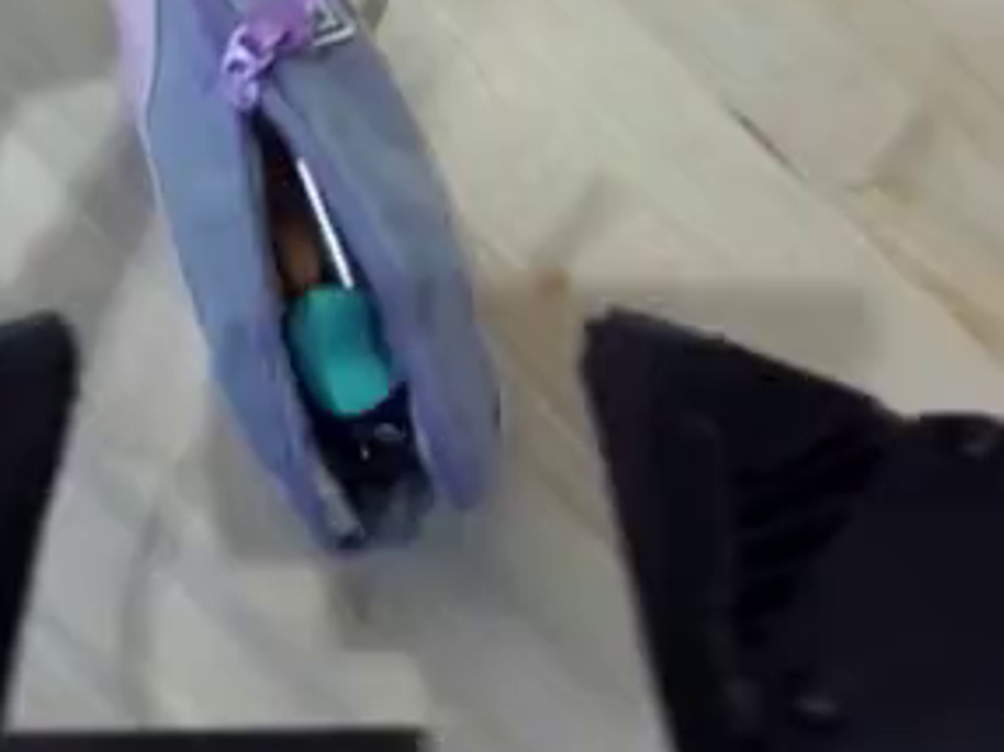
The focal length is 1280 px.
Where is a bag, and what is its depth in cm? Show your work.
Pixel: (239, 180)
Opposite edges: (171, 237), (427, 152)
Size in pixels = sqrt((427 - 171)^2 + (237 - 152)^2) = 270 px
Real size ≈ 7.9 cm
Distance = focal length * real size / size in pixels = 1280 * 7.9 / 270 = 37.5 cm
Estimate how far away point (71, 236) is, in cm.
44.7
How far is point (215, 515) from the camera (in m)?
0.441
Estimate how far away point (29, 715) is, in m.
0.444
